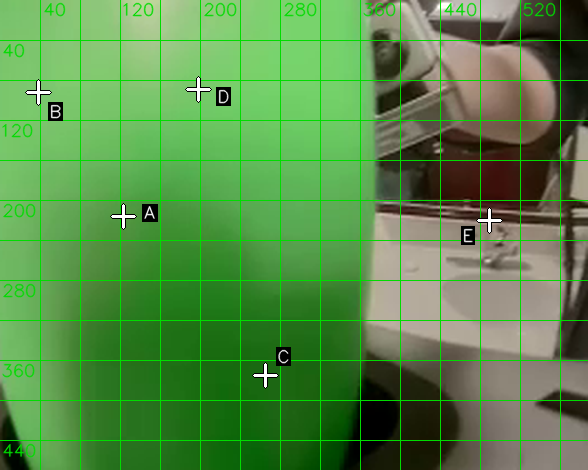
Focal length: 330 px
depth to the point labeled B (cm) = 3.1
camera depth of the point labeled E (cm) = 104.4
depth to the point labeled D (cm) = 3.6
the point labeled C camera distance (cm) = 5.3
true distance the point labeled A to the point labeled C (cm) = 3.3
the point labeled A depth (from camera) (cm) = 3.7
